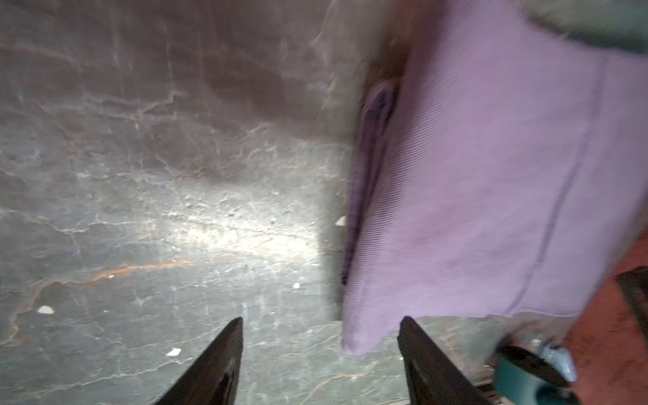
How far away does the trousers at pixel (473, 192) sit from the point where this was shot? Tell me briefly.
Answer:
Approximately 152 mm.
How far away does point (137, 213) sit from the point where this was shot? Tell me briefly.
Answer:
Approximately 132 mm.
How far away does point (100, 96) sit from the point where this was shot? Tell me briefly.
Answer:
Approximately 110 mm.
